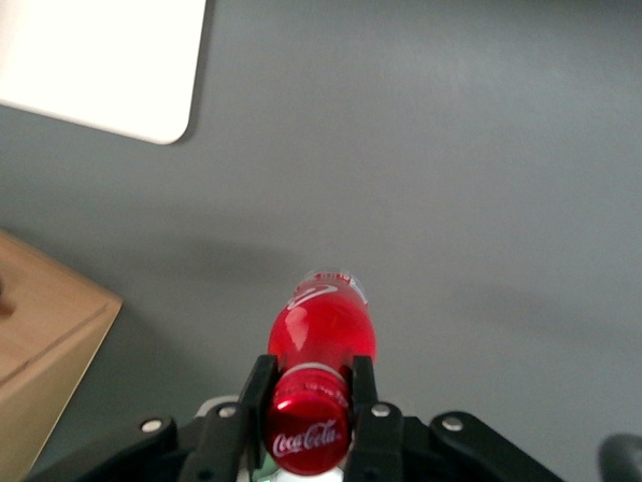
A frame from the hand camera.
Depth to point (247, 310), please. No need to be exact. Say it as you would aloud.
sixty-two centimetres
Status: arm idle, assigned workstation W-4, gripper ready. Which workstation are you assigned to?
I am assigned to workstation W-4.
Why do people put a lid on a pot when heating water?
A lid keeps the heat in so the water boils faster.
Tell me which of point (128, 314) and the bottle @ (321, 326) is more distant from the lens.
point (128, 314)
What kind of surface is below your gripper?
It is a plain, smooth grey surface.
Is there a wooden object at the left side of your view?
Yes, there is.
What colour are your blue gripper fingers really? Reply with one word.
Black
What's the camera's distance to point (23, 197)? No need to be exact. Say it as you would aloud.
fifty-nine centimetres
